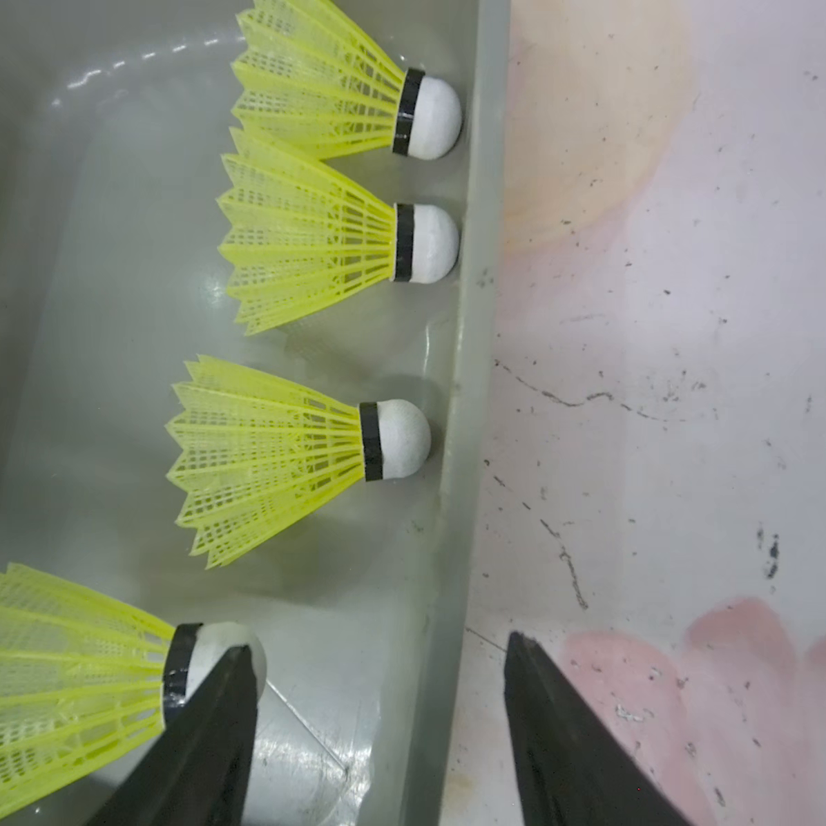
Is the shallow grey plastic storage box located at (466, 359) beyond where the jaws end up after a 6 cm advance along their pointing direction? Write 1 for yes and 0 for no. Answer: 0
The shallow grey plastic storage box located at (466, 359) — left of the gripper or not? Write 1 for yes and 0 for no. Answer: 0
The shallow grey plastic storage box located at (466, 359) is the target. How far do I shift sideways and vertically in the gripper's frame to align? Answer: 2.1 cm to the right; 4.7 cm up
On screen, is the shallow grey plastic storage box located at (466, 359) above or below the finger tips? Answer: above
